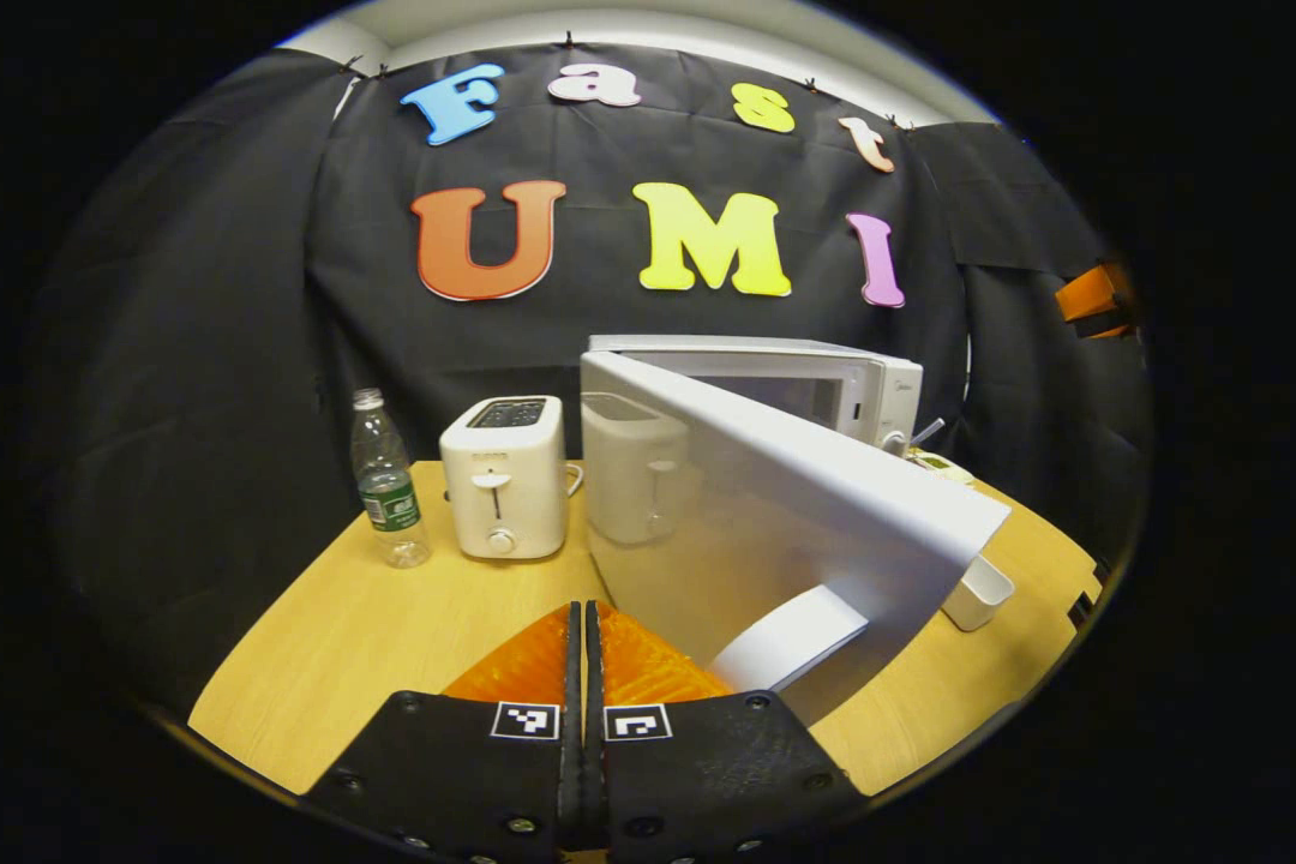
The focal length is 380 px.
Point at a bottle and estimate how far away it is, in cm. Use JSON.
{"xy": [377, 445], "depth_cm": 33.1}
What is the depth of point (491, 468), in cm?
35.3
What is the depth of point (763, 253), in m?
0.672
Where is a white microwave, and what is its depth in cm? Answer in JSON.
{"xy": [846, 388], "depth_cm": 35.6}
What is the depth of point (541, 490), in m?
0.372
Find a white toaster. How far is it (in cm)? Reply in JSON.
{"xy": [499, 445], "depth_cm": 35.0}
